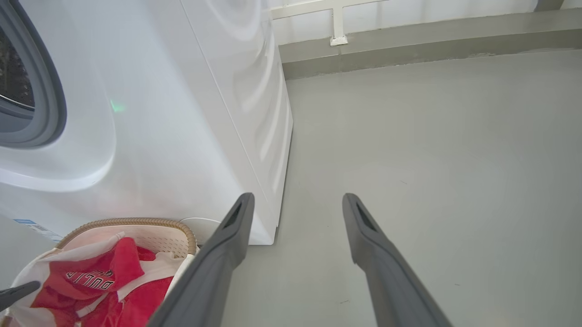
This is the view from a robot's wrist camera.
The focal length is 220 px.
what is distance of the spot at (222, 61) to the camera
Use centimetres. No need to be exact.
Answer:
27 centimetres, roughly.
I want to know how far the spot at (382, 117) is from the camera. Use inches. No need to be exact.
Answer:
It's 28 inches away.
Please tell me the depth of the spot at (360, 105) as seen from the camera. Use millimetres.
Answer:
Estimated at 775 millimetres.
